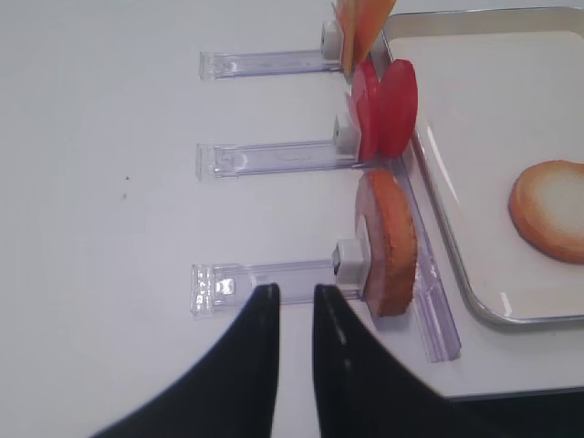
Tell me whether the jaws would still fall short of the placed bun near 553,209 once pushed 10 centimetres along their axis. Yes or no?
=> Yes.
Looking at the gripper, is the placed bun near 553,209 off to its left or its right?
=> Right.
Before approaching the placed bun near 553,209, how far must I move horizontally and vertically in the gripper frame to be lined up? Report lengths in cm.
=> 20.0 centimetres right, then 6.4 centimetres down.
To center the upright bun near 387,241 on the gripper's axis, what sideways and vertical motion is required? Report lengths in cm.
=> 5.4 centimetres right, then 4.6 centimetres down.
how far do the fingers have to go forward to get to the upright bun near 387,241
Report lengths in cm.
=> ~12.5 centimetres.
